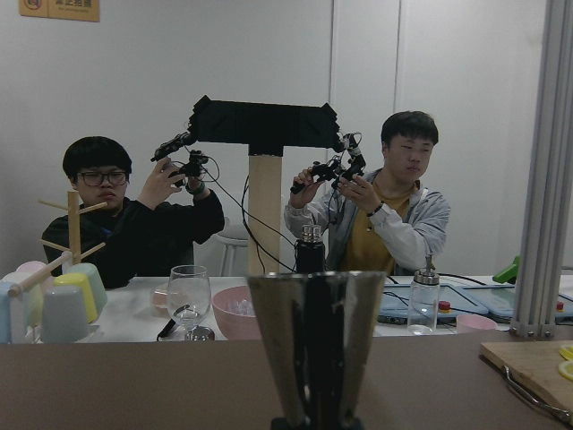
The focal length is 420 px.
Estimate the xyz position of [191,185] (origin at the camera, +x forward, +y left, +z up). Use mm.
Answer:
(1299, 299, 98)

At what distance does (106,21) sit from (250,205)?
1.669 meters

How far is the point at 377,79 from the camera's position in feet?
8.478

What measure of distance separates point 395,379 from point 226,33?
227.0cm

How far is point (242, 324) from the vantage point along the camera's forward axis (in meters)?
0.779

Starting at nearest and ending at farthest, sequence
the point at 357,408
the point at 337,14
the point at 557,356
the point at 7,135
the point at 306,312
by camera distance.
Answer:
the point at 306,312 → the point at 357,408 → the point at 557,356 → the point at 7,135 → the point at 337,14

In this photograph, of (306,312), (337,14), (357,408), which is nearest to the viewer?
(306,312)

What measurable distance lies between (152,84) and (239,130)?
138.2cm

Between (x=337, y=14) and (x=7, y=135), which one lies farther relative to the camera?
(x=337, y=14)

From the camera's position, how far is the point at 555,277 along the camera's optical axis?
70.2 centimetres

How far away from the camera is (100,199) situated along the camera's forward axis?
52.74 inches

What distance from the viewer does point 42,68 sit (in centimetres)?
220.7

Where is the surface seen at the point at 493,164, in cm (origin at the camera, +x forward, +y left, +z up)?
(279.2, -138.6, 35.6)

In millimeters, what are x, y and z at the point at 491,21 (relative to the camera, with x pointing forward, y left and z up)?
(2658, -1313, 1253)

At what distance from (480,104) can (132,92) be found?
7.084 feet

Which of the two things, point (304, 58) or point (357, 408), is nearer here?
point (357, 408)

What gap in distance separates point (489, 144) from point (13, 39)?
9.418 feet

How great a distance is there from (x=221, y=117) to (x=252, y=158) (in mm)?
143

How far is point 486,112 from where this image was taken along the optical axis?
2.734 meters

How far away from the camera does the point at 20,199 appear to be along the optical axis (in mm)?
2275

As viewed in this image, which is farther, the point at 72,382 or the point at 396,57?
the point at 396,57

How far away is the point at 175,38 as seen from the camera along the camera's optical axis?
2328 mm

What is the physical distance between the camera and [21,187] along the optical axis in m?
2.267
